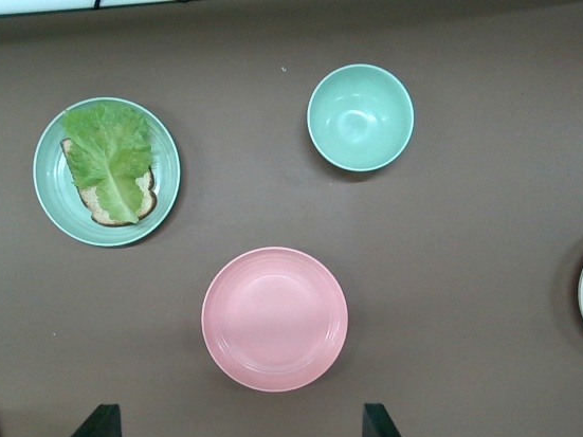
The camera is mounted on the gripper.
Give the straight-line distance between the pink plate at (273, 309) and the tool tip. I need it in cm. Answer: 41.1
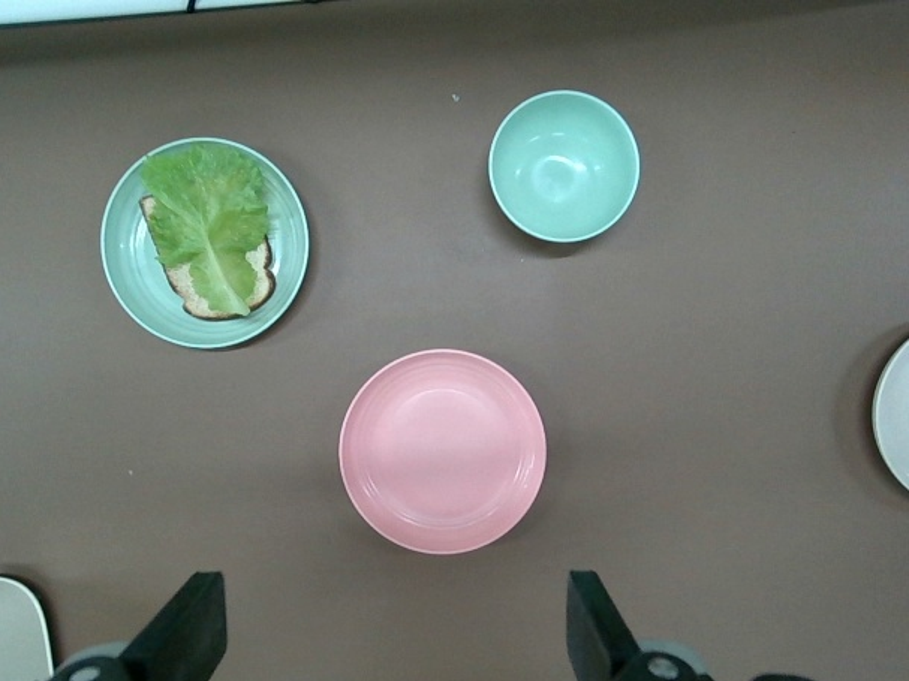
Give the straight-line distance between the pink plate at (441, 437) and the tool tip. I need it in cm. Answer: 41.1
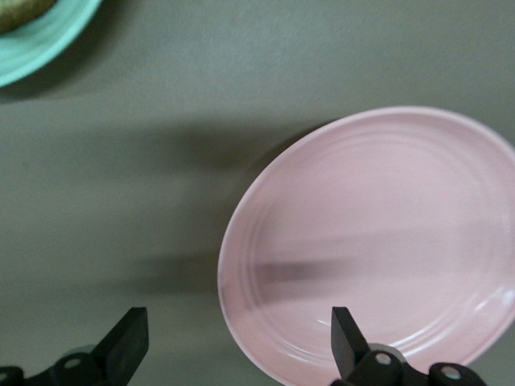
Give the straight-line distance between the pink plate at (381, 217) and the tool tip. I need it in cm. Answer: 10.7
